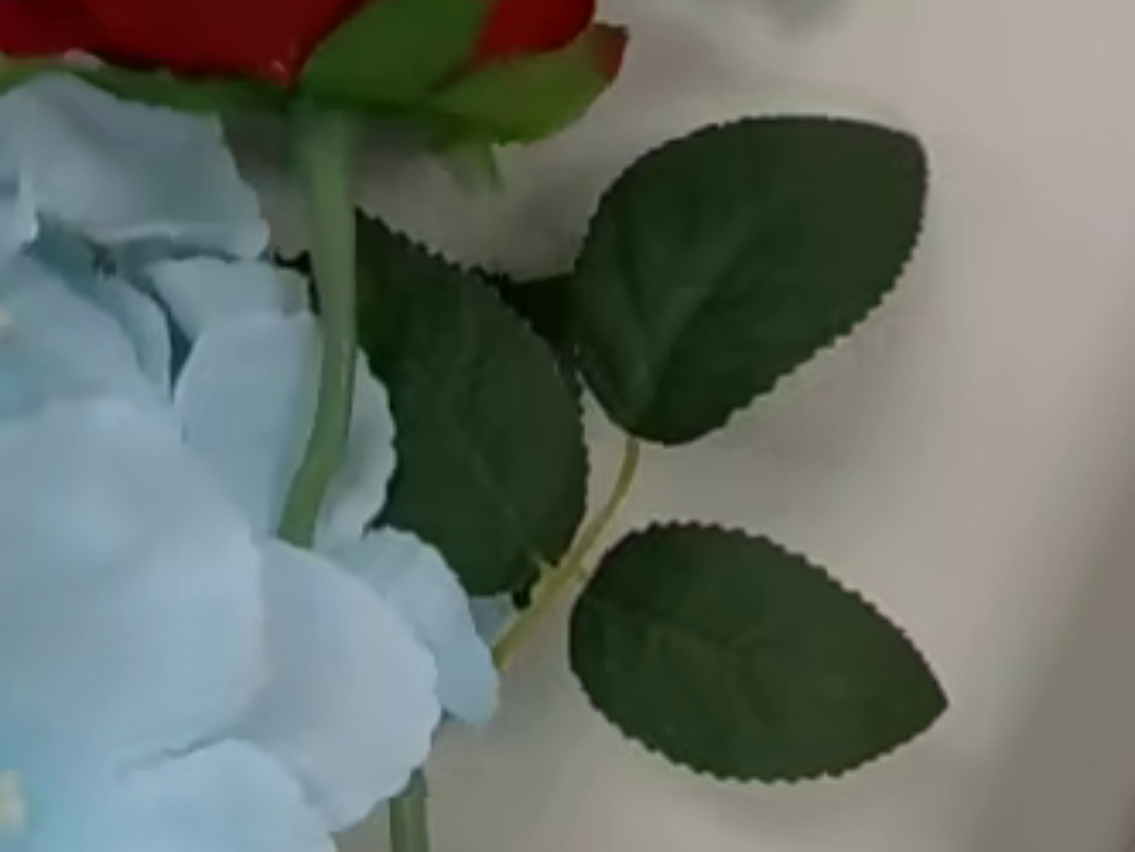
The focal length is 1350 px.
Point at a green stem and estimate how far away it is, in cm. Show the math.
Pixel: (319, 145)
Edge pixels: (316, 532), (326, 111)
Size in the image = √((326 − 316)² + (532 − 111)²) = 421 px
True size ≈ 5.2 cm
Distance = focal length × true size ÷ size in the image = 1350 × 5.2 ÷ 421 = 16.7 cm
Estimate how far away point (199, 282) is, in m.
0.165
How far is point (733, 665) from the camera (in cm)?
18.0
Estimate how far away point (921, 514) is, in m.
0.228
